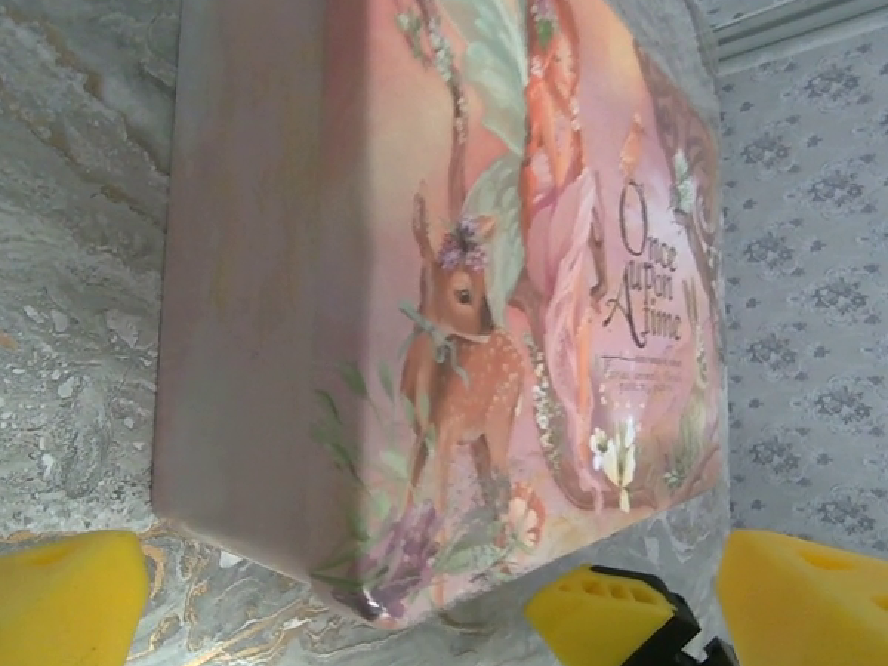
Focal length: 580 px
1. What move in the gripper's own frame would carry the fingertips to the pink book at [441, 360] (centimetres)?
That's 0.2 cm to the right, 1.5 cm up and 4.2 cm forward.
